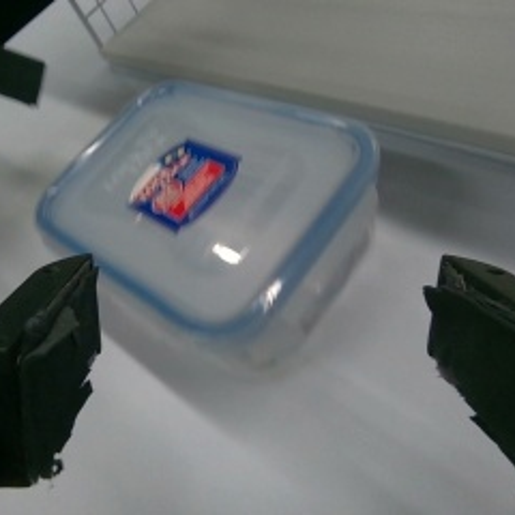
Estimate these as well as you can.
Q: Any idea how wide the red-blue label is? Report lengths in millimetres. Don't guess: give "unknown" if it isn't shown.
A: 33 millimeters
